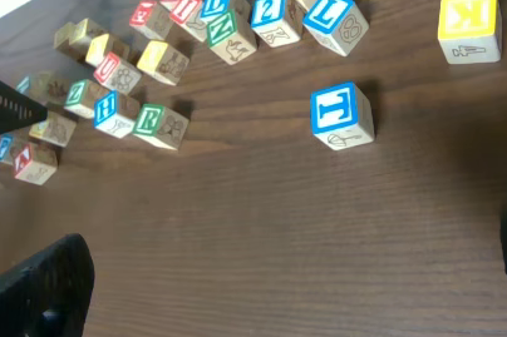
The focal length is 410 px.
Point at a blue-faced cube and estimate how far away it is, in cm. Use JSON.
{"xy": [341, 115], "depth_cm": 24.5}
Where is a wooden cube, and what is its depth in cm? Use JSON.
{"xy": [469, 25], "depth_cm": 22.6}
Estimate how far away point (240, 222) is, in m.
0.289
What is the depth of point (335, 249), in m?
0.245
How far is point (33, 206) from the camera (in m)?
0.435
